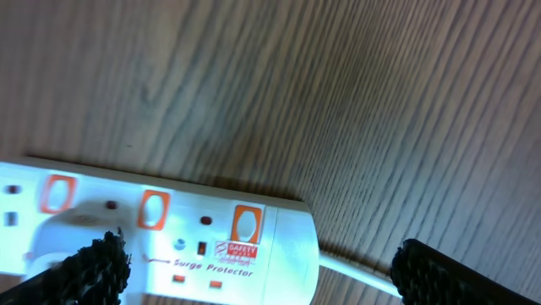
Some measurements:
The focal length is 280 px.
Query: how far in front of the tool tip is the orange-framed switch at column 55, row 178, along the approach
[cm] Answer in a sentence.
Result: For the fingertips to be even with the orange-framed switch at column 55, row 178, the arm must advance 6.1 centimeters.
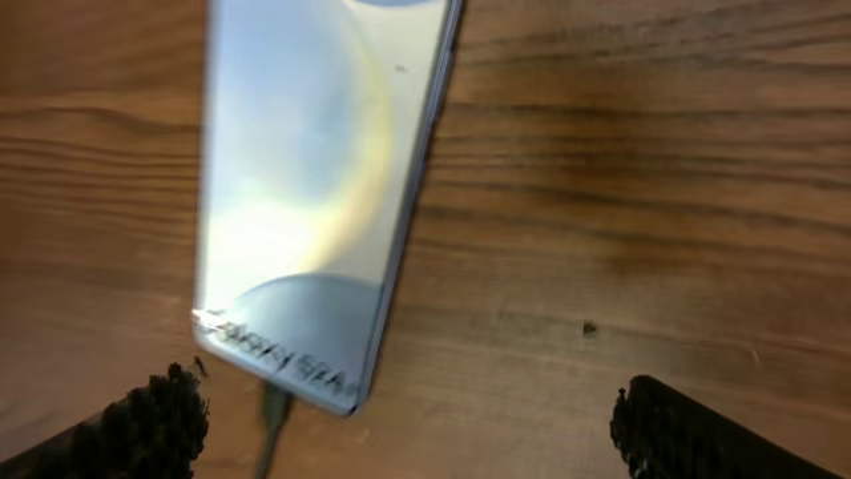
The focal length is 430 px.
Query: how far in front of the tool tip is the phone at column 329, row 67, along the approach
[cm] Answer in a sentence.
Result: For the fingertips to be even with the phone at column 329, row 67, the arm must advance 5.8 centimeters.
